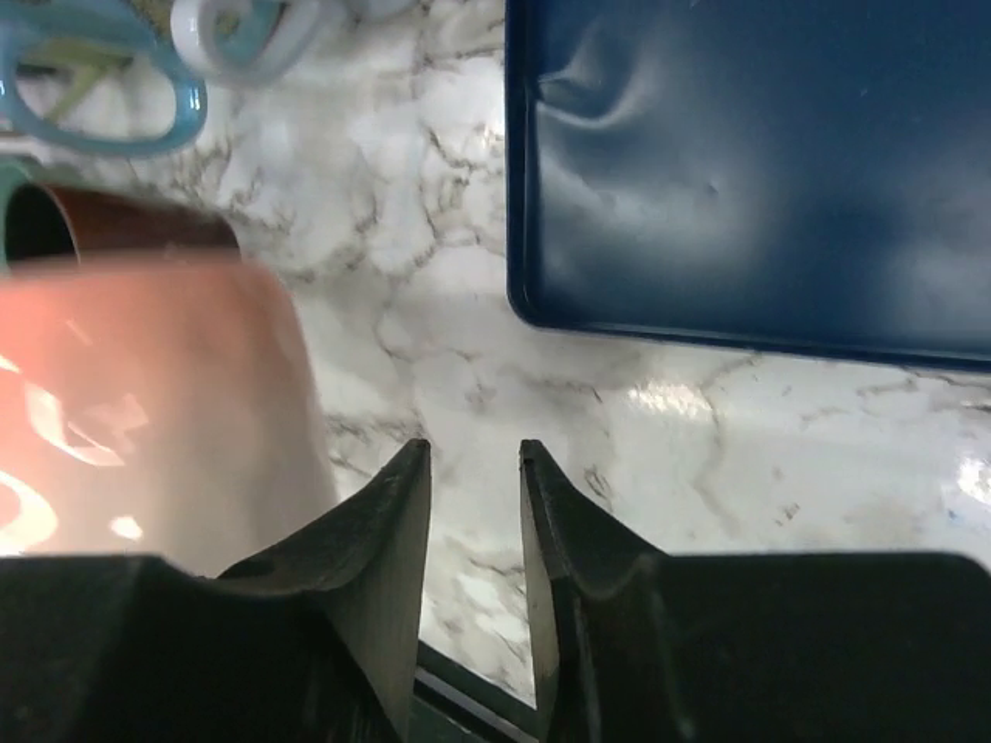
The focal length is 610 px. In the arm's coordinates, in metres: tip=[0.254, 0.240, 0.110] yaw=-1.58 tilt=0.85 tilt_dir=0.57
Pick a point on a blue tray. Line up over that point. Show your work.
Blue tray: at (744, 172)
Spot straight below the gripper: (616, 384)
Offset right in the picture ≈ 0.042 m
Offset up in the picture ≈ 0.073 m
Picture right, in the arm's axes = (cos(yaw), sin(yaw)) = (cos(-1.58), sin(-1.58)) = (-0.009, -1.000)
Picture up, in the arm's axes = (-sin(yaw), cos(yaw)) = (1.000, -0.009)
Move = offset right * picture right + offset up * picture up = 0.042 * (-0.009, -1.000) + 0.073 * (1.000, -0.009) = (0.073, -0.043) m
New position = tip + move = (0.254, 0.240) + (0.073, -0.043) = (0.327, 0.197) m
Distance to move = sqrt(0.073^2 + (-0.043)^2) = 0.085 m
Lined up before moving (within 0.02 m)? 0.085 >= 0.02, so no
